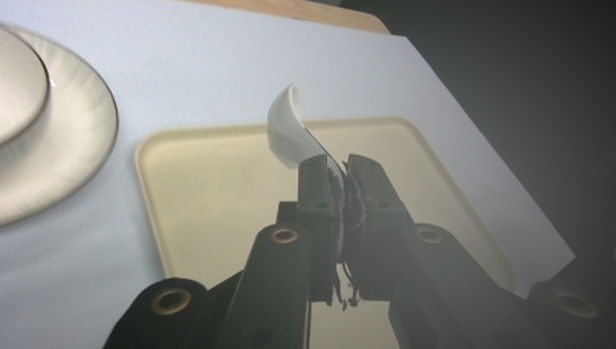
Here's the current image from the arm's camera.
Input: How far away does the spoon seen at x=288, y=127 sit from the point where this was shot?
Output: 6.2 in
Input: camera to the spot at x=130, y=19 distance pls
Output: 14.3 in
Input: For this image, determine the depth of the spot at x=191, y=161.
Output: 11.6 in
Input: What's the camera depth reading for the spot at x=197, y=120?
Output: 12.9 in
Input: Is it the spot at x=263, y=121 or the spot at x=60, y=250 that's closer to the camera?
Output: the spot at x=60, y=250
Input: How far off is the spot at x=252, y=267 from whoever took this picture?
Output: 2.4 in
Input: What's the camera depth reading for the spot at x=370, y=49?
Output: 23.1 in
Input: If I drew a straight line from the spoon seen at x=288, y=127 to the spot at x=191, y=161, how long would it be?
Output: 6.6 in
